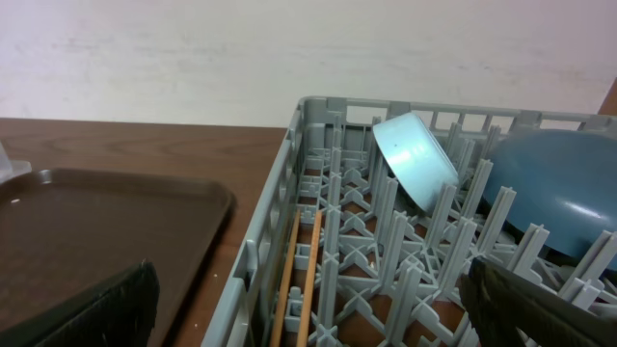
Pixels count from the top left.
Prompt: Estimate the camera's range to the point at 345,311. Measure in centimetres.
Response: 25.5 centimetres

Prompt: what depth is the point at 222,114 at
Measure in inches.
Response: 23.7 inches

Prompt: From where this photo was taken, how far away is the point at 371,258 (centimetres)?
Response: 31.6 centimetres

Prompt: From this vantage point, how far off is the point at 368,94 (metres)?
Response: 0.578 metres

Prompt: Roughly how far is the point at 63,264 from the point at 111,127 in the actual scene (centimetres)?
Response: 35.7 centimetres

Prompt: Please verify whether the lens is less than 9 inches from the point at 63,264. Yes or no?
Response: no

